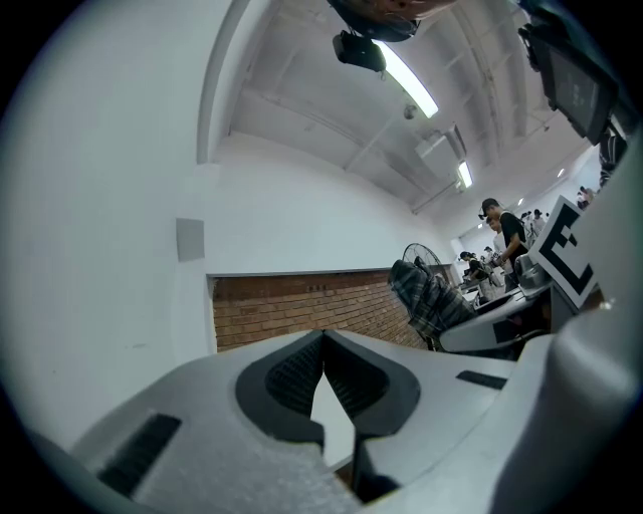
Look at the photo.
So how far is the umbrella at pixel (427, 297) from the point at (353, 244)? Answer in a sentence.
That's roughly 1.43 m.
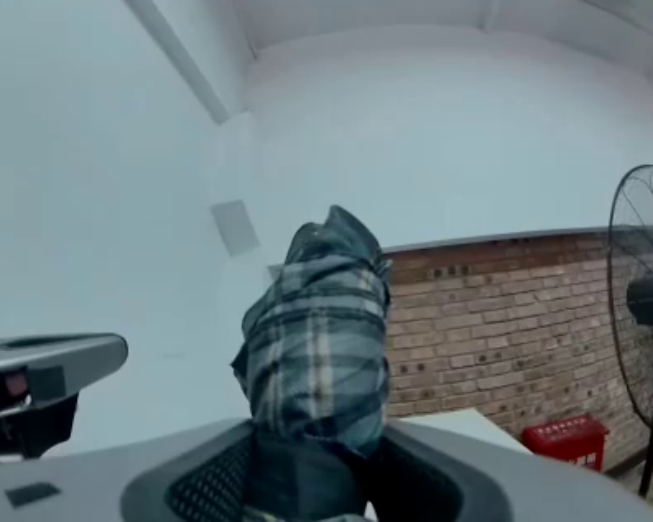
So how far is the folded plaid umbrella at pixel (310, 422) from the point at (259, 358)? Answer in a sentence.
That's roughly 0.03 m.
